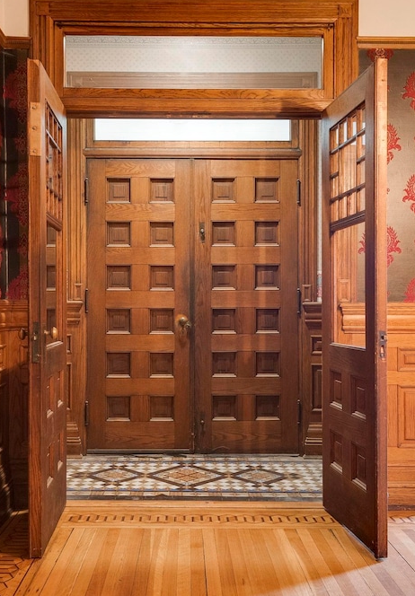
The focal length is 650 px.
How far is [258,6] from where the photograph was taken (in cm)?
365

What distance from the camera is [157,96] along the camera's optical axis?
11.8 ft

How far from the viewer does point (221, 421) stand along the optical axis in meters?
5.11

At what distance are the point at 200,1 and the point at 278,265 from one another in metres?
2.13

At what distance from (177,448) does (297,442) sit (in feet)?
3.11

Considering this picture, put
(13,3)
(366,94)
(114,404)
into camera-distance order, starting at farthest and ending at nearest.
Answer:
(114,404), (13,3), (366,94)

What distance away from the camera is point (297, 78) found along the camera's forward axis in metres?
3.75

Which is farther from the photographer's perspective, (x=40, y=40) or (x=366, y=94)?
(x=40, y=40)

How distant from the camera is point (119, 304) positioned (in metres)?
5.07

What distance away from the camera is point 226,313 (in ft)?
16.9

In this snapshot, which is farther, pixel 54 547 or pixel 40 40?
pixel 40 40

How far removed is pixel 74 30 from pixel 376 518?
9.88 ft

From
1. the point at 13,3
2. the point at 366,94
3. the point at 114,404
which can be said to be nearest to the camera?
the point at 366,94

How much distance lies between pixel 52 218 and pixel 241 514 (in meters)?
1.85

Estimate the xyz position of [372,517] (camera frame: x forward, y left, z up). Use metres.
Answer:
(2.92, -0.74, -0.98)

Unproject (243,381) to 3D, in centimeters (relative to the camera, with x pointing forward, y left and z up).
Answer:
(511, -29, -66)

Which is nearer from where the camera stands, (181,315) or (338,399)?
(338,399)

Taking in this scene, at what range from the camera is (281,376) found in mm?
5100

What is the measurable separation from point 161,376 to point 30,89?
277 cm

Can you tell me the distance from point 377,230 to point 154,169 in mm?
2560

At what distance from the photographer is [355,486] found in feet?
10.2

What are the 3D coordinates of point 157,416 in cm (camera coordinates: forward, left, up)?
(512, 40, -95)

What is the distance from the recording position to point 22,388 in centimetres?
378
